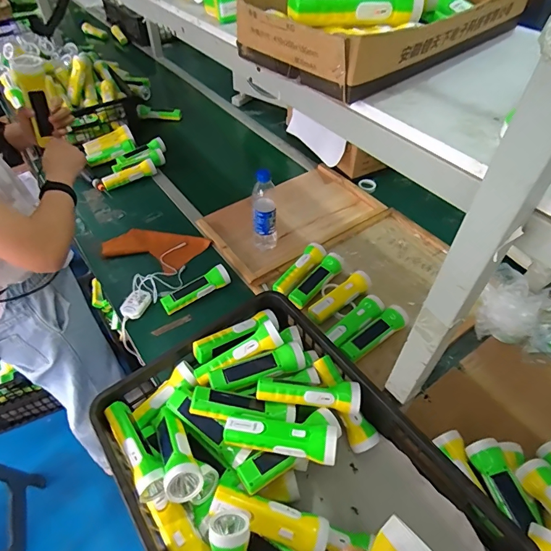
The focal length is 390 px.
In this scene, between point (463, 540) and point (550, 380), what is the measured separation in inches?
15.22

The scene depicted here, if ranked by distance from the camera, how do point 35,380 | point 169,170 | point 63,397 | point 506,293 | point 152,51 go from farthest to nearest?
point 152,51, point 169,170, point 63,397, point 35,380, point 506,293

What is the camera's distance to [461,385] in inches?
30.95

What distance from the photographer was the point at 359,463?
0.683 meters

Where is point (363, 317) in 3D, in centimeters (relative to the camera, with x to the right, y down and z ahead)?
(19.1, 9.2, 85.2)

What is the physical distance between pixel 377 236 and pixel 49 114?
820 mm

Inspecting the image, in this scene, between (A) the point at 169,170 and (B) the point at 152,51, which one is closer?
(A) the point at 169,170

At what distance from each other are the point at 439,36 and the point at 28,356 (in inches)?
37.04

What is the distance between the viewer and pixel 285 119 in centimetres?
151.0

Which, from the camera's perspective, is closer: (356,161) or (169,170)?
(356,161)

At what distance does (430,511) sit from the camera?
24.32 inches

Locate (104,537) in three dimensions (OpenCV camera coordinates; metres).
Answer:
(-0.545, 0.837, 1.256)

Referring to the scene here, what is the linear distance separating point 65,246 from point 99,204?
0.640 meters

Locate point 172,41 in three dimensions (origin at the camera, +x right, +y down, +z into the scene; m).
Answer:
(-0.529, -1.195, 2.011)

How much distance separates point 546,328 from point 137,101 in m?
1.474

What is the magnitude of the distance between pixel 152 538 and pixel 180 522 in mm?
42

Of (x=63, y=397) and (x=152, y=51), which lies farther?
(x=152, y=51)

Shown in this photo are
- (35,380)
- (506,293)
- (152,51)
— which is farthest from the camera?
(152,51)

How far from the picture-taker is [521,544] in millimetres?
499

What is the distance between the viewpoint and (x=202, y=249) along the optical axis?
1068mm

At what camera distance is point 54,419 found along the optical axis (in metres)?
1.534

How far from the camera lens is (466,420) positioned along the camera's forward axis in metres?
0.757

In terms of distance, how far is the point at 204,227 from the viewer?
3.631 feet
